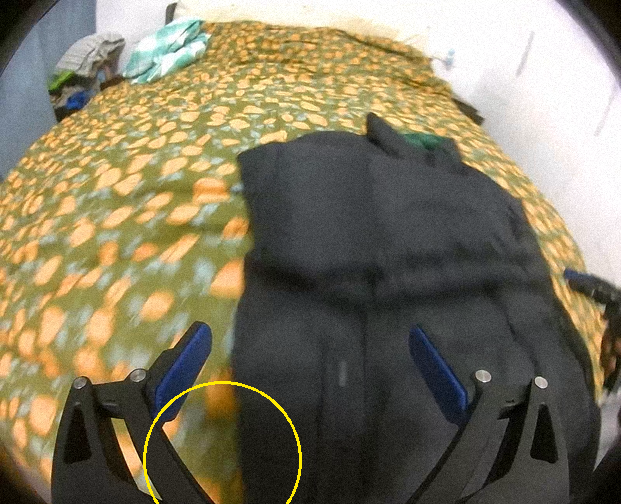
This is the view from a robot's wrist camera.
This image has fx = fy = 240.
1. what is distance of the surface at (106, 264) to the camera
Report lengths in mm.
198 mm
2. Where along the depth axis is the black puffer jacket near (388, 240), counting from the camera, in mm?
202 mm
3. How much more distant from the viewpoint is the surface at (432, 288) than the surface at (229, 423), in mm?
41 mm
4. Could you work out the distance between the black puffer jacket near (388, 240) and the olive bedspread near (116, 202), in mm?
348 mm
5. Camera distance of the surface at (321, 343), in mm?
155 mm
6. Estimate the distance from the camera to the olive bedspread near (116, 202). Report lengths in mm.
248 mm
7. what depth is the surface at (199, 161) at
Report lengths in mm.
299 mm
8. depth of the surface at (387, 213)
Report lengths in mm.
210 mm
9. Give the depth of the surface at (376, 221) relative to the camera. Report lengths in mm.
203 mm
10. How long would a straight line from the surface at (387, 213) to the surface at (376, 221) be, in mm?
18 mm
